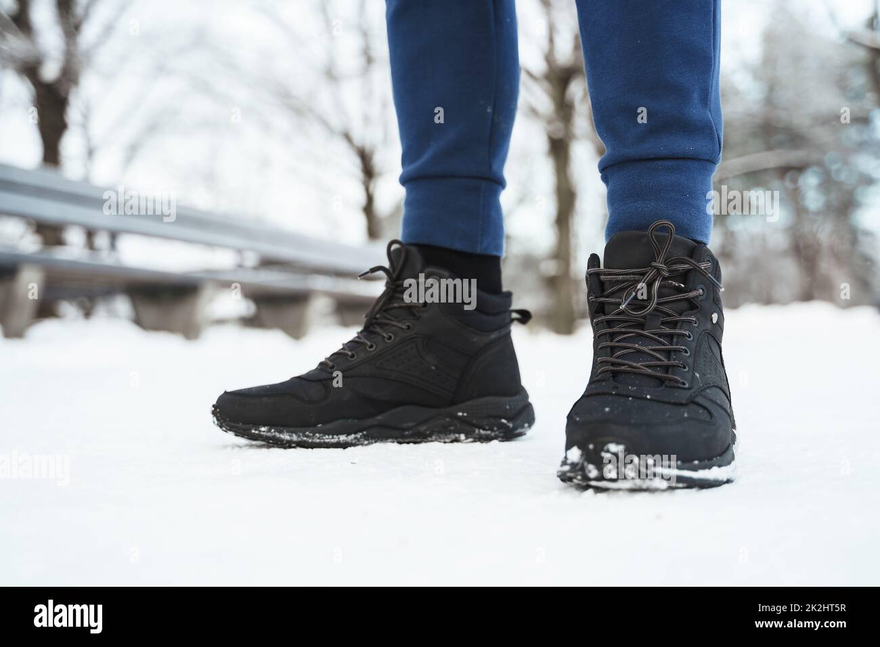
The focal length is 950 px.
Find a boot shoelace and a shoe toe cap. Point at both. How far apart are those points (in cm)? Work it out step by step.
Boot shoelace: at (647, 313), depth ≈ 74.6 cm
Shoe toe cap: at (647, 427), depth ≈ 68.3 cm
Gap in the image plane ≈ 8.4 cm
Depth gap = 74.6 - 68.3 = 6.3 cm
Distance = √(gap in the image plane² + depth gap²) = √(8.4² + 6.3²) = 10.5 cm
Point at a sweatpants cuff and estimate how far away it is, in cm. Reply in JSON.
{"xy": [660, 196], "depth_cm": 76.5}
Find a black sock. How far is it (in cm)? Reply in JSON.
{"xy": [466, 266], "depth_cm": 95.0}
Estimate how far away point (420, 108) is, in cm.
97.0
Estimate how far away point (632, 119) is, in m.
0.772
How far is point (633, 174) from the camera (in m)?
0.778
